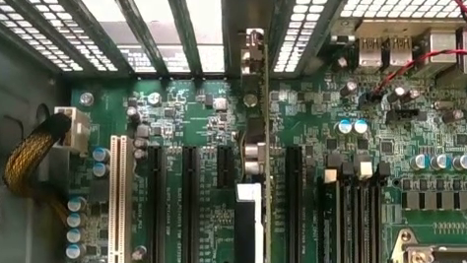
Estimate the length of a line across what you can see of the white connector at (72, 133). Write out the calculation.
True span ≈ 2.4 cm
Edge pixels: (72, 107), (72, 151)
Span in pixels = 151 - 107 = 44 px
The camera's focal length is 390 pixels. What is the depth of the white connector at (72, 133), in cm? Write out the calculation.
Distance = focal length × true span / span in pixels = 390 × 2.4 / 44 = 21.3 cm
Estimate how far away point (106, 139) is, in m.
0.24
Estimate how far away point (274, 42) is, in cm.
18.5
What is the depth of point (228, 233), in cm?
23.3
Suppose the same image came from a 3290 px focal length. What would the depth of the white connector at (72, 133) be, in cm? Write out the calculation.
Distance = focal length × true span / span in pixels = 3290 × 2.4 / 44 = 179.5 cm
